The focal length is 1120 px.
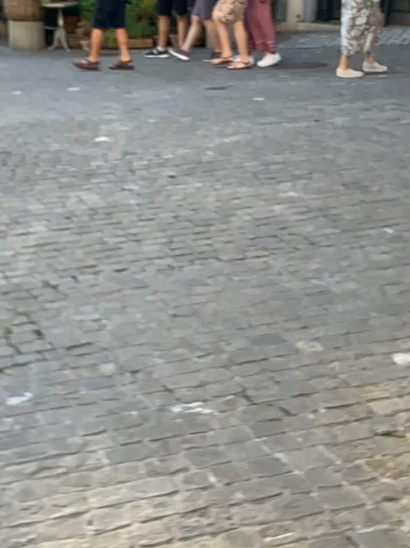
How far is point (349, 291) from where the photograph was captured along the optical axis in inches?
169

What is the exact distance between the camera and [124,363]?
143 inches

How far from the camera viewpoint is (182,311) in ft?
13.4

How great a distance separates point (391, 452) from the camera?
2.95 metres

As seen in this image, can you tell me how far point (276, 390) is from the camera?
338cm

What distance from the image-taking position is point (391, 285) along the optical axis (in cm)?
433

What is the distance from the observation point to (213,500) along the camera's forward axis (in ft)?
8.96
